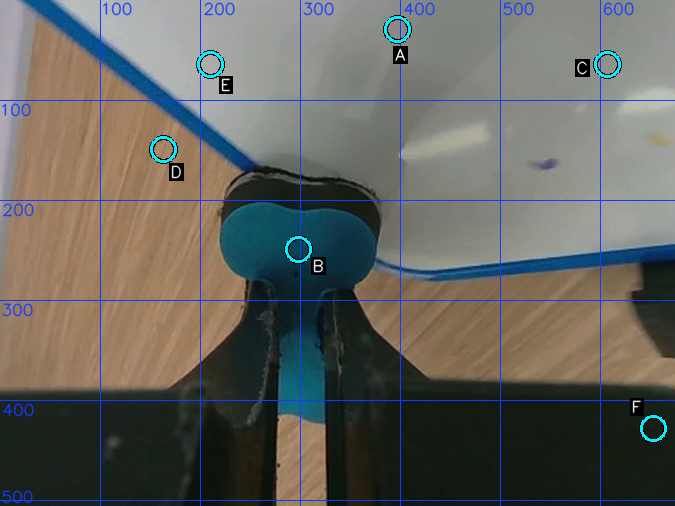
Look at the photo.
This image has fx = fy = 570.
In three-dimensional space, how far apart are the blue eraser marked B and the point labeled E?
Between the blue eraser marked B and the point labeled E, the distance is 43 millimeters.
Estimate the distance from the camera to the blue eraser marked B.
The camera is separated from the blue eraser marked B by 127 millimeters.
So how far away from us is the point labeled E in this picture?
The distance between the lens and the point labeled E is 114 millimeters.
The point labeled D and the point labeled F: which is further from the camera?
When the point labeled D and the point labeled F are compared by camera distance, the farther is the point labeled D.
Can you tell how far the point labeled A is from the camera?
From the lens, the point labeled A is about 103 millimeters away.
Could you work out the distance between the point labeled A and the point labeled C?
Measured point to point, the point labeled A and the point labeled C are 38 millimeters apart.
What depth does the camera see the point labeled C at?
Seen from the camera, the point labeled C lies at a depth of 101 millimeters.
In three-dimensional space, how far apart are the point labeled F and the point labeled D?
The point labeled F and the point labeled D are 249 millimeters apart.
